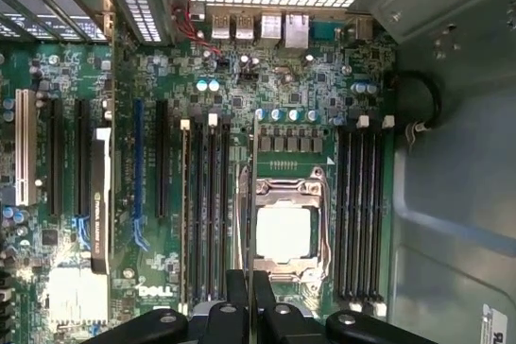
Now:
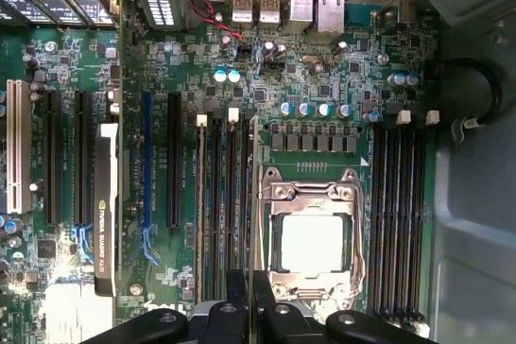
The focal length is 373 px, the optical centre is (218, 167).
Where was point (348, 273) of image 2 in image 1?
[315, 259]
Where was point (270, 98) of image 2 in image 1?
[247, 105]
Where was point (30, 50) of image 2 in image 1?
[36, 63]
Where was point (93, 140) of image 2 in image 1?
[90, 142]
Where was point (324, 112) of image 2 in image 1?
[294, 117]
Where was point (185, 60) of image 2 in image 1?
[172, 71]
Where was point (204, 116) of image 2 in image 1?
[187, 121]
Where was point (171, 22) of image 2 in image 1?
[158, 39]
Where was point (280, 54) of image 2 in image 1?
[254, 66]
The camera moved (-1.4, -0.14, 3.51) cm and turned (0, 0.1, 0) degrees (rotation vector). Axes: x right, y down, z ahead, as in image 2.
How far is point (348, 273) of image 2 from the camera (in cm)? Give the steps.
In image 1: (315, 259)
Lens distortion: small
Without the rotation = (315, 259) rotated by (0, -0.1, 0) degrees = (314, 259)
Disparity in x = 314 - 348 = -34 px
Pixels from centre = 314 - 218 = 96 px
Depth = (focal length * move right - pixels from centre * move ahead) / disparity = (373 * (-1.4) - 96 * 3.51) / (-34) = (-522.2 - 336.96) / (-34) = -859.16 / (-34) = 25.3 cm
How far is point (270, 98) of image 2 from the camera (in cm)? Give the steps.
In image 1: (247, 105)
Lens distortion: small
Without the rotation = (247, 105) rotated by (0, -0.1, 0) degrees = (246, 105)
Disparity in x = 246 - 270 = -24 px
Pixels from centre = 246 - 218 = 28 px
Depth = (focal length * move right - pixels from centre * move ahead) / disparity = (373 * (-1.4) - 28 * 3.51) / (-24) = (-522.2 - 98.28) / (-24) = -620.48 / (-24) = 25.9 cm
